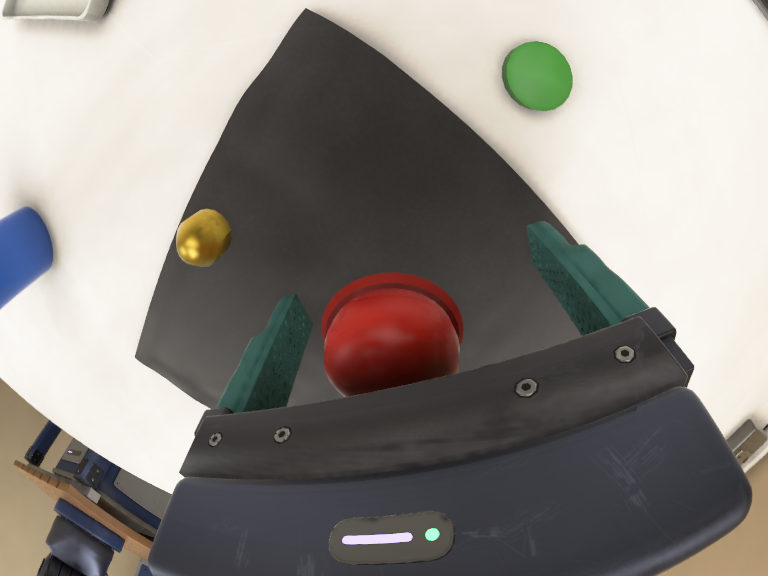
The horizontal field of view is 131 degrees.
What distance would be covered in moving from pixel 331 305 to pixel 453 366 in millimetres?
45

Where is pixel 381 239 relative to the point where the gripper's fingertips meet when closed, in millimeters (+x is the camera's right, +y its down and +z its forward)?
(-15, -21, 27)

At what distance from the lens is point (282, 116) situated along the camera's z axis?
13.8cm

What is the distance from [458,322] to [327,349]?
0.045 m

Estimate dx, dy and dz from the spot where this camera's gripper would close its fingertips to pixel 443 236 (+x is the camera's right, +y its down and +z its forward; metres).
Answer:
(0.019, -0.023, 0.024)

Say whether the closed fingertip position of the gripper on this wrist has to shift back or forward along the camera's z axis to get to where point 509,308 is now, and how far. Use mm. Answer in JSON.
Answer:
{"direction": "forward", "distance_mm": 46}

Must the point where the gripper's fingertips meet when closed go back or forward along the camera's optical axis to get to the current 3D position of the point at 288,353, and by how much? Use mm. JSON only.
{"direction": "back", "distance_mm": 18}

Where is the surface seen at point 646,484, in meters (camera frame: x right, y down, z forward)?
(0.036, 0.027, 0.030)

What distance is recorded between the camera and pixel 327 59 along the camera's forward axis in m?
0.125

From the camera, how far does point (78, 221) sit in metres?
0.178

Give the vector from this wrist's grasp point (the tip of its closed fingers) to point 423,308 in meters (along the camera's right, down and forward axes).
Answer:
(-0.001, 0.011, -0.053)

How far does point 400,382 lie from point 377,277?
0.034 meters

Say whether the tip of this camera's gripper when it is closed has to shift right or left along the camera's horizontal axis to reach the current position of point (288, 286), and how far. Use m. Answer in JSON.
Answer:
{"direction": "left", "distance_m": 0.071}

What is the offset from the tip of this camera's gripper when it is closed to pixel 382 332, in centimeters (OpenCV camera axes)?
(-1.4, 1.7, -5.9)

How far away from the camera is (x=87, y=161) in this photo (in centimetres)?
15.5

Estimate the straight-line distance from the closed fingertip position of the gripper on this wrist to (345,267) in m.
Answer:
0.051

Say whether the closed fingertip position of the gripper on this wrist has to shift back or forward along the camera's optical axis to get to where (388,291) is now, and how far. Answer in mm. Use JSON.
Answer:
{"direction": "back", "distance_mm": 48}

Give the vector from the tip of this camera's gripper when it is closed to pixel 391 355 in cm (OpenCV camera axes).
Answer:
(-1.1, 2.4, -5.7)

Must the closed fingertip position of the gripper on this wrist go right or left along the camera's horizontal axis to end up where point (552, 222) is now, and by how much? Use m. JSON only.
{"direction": "right", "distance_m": 0.079}

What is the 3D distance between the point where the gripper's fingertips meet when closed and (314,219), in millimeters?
63
